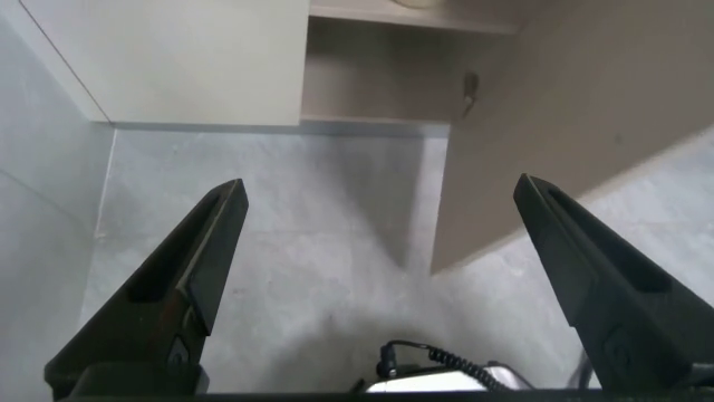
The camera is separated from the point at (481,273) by 894 millimeters.
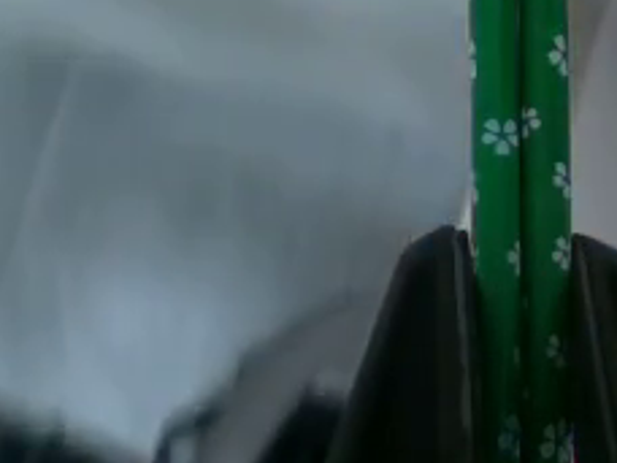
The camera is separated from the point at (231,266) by 1251 millimeters.
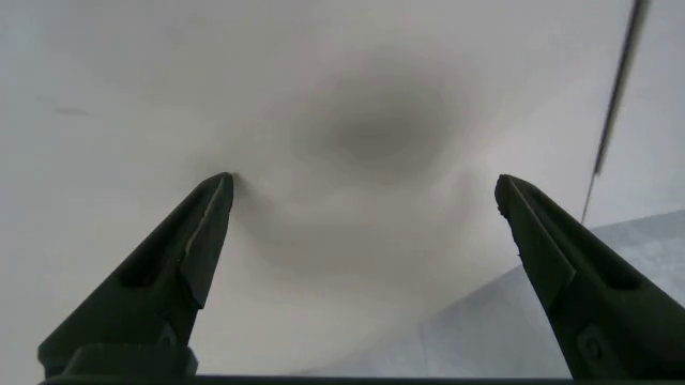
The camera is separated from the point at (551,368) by 532 millimeters.
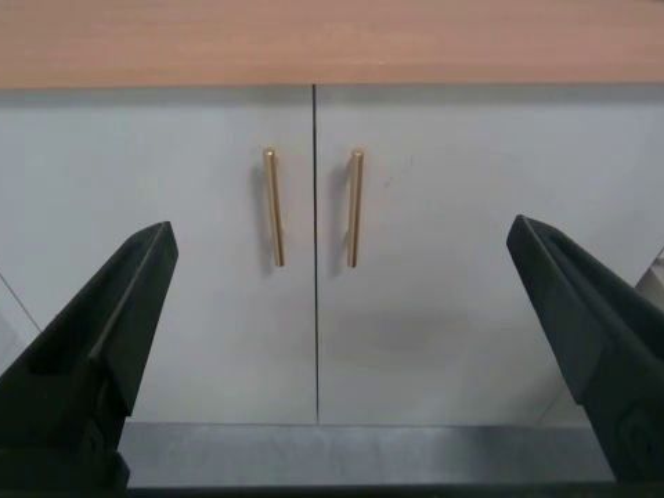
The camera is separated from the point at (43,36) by 348 millimeters.
